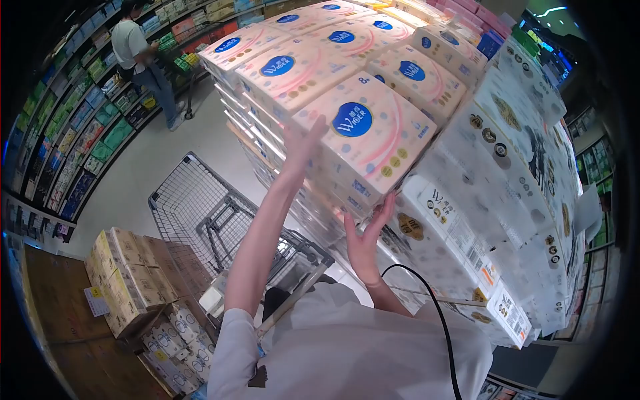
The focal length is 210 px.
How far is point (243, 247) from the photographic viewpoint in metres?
0.318

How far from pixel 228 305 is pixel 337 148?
13.55 inches

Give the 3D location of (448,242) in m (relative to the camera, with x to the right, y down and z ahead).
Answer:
(0.265, 0.081, 0.341)

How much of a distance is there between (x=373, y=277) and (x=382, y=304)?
84mm

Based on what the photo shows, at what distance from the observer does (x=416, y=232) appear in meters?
0.401

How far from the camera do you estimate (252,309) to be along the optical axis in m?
0.307

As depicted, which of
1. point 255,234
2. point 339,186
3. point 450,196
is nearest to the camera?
point 255,234

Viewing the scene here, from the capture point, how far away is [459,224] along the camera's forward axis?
0.355 meters

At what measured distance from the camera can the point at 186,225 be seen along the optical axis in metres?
1.015

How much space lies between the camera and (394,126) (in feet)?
1.297

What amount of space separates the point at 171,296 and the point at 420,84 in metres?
1.303

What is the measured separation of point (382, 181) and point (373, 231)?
97mm

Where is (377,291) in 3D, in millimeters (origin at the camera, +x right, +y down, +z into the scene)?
(132, 191, 393)

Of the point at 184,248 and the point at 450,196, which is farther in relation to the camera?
the point at 184,248

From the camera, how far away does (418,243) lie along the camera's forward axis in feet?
1.369

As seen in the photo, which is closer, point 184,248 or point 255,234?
point 255,234

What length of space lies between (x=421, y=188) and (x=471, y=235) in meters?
0.165

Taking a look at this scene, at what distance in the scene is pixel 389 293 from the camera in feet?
1.311

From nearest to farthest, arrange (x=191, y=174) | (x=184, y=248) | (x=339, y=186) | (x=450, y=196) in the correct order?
(x=450, y=196)
(x=339, y=186)
(x=184, y=248)
(x=191, y=174)

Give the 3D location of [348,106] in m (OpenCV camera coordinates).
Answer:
(0.071, -0.203, 0.401)

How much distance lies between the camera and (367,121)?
392 mm

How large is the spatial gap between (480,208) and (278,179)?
0.398 metres

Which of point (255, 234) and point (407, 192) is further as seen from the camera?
point (407, 192)
